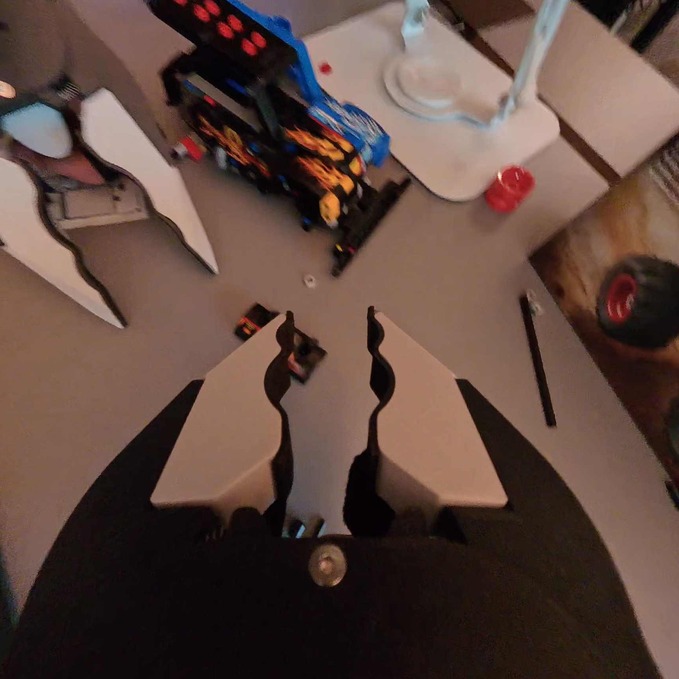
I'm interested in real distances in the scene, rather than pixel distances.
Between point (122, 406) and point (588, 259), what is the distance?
1.001 feet

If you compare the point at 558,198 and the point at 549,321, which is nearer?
the point at 549,321

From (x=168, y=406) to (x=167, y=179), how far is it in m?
0.153

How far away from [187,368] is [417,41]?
0.374 metres

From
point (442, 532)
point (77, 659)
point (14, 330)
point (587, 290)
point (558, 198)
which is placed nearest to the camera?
point (77, 659)

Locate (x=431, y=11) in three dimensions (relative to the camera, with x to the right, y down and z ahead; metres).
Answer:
(0.097, -0.351, 0.349)

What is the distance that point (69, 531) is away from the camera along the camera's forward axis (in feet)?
0.181

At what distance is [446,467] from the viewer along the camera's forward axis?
0.226 ft

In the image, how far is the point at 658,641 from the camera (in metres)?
0.176

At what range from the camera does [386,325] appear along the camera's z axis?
120mm

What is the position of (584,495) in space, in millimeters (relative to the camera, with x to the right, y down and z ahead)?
(150, 96, 198)

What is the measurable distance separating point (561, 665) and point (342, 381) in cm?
16.7

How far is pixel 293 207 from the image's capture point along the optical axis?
9.64 inches

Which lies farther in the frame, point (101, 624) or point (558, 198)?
point (558, 198)

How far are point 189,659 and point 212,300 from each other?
0.647ft

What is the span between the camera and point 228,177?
0.247 meters

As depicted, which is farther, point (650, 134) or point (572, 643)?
point (650, 134)

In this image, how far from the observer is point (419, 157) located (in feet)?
0.896

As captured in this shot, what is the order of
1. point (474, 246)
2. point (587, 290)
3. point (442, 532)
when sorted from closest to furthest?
1. point (442, 532)
2. point (587, 290)
3. point (474, 246)

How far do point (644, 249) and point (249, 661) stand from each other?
0.247 meters

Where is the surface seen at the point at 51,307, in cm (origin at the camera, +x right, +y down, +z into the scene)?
(-18.3, -2.0, 19.7)

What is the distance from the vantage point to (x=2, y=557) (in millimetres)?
153

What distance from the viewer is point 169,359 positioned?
0.196 metres
